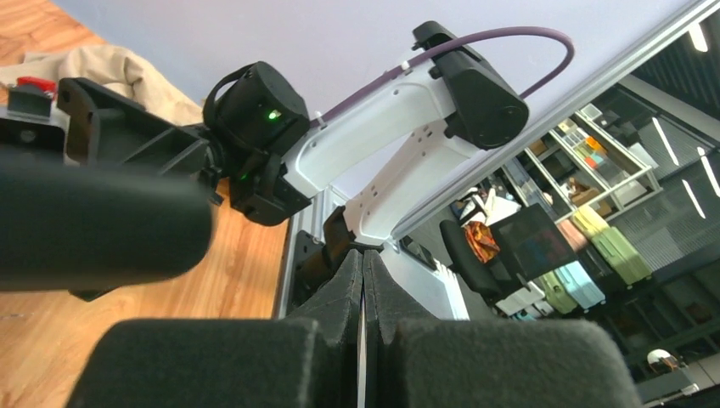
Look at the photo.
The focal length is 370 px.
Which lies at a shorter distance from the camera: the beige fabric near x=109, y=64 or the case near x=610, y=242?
The nearer one is the beige fabric.
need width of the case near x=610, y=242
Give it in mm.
Approximately 258 millimetres.
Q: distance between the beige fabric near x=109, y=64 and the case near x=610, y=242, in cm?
Looks like 397.5 centimetres.
